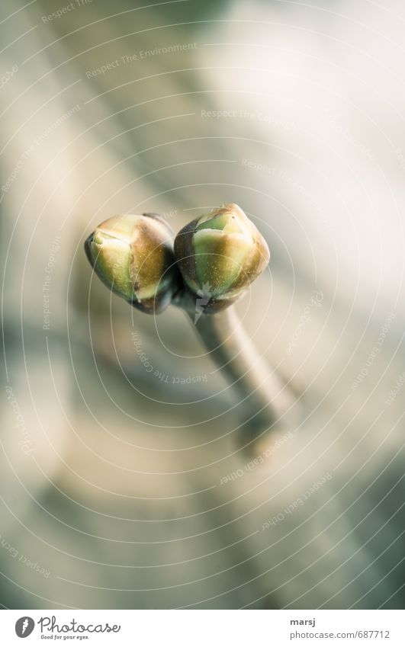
Range to the pair of buds at pixel (178, 258), in metres? -> 0.08
Estimate depth: the flower bud at pixel (220, 256). In metres, please. -> 0.08
